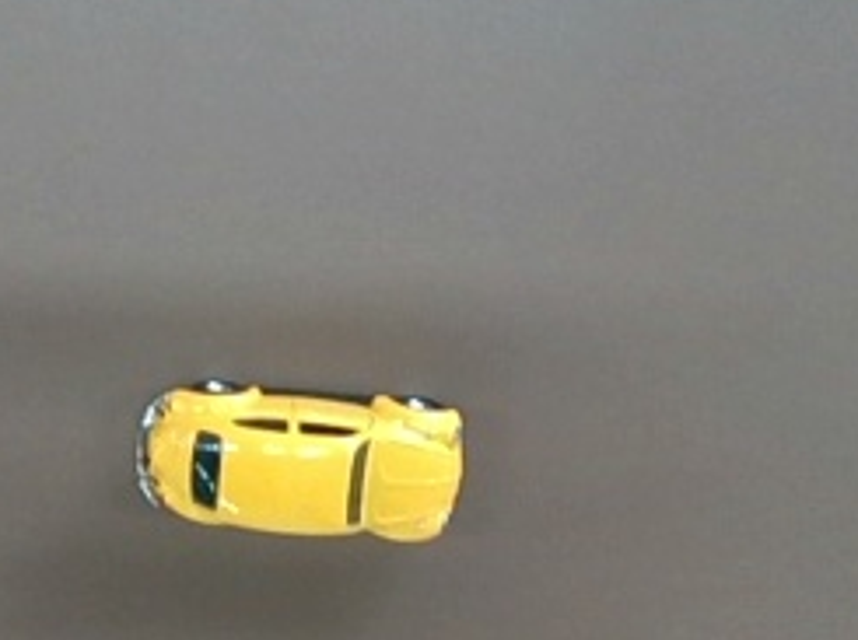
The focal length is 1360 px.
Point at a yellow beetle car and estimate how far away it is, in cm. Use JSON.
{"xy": [239, 456], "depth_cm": 44.0}
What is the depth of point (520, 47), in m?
0.436
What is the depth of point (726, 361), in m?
0.464
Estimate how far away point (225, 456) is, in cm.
44.1
